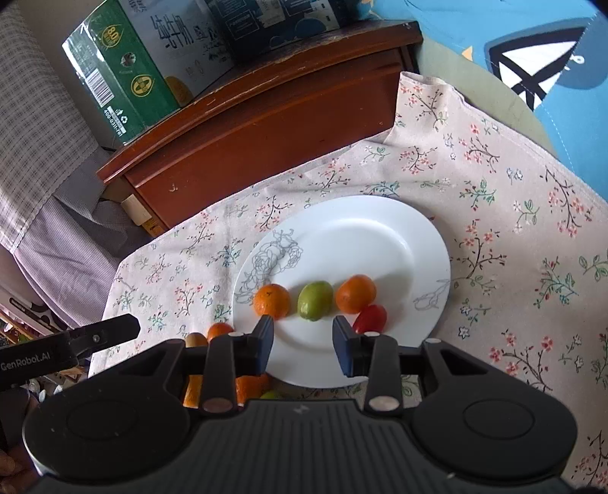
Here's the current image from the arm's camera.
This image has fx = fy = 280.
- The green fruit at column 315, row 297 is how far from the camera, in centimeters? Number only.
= 23
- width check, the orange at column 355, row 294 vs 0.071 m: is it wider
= no
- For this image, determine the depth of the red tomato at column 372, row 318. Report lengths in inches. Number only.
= 8
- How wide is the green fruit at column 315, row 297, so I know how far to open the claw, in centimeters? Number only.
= 3
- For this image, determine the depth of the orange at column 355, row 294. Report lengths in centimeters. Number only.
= 21
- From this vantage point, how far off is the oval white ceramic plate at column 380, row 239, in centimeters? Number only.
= 27
